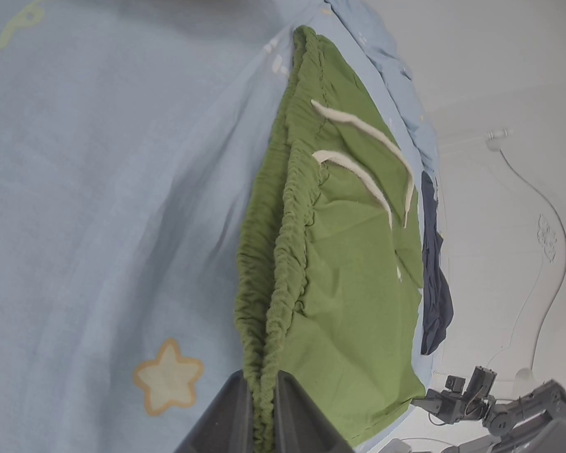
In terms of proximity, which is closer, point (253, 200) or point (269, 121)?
point (253, 200)

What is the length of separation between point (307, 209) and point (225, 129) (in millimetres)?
68

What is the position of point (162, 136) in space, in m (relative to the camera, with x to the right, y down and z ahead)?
(-0.059, -0.047, 0.095)

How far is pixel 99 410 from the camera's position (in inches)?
1.86

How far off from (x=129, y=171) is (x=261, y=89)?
0.384 ft

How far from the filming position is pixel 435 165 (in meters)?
0.83

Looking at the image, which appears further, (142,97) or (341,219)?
(341,219)

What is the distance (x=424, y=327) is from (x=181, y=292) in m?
0.66

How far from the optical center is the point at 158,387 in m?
0.07

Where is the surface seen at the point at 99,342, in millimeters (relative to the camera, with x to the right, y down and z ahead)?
(-72, 43, 58)

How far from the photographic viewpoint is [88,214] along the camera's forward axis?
6.7cm

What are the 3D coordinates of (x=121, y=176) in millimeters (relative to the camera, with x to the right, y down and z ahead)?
(-70, -24, 79)

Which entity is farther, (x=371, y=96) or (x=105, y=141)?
(x=371, y=96)

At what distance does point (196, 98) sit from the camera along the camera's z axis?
11.2 cm

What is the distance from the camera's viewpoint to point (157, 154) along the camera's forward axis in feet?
0.30

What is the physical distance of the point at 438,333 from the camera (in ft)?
1.69

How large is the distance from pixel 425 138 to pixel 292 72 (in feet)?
2.65

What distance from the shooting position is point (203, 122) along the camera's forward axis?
0.11m

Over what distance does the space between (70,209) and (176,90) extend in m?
0.09

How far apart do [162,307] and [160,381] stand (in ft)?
0.12

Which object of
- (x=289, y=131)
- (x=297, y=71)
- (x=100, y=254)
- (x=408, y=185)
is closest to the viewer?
(x=100, y=254)

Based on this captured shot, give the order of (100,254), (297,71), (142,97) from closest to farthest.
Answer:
1. (100,254)
2. (142,97)
3. (297,71)

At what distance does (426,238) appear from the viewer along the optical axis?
23.44 inches
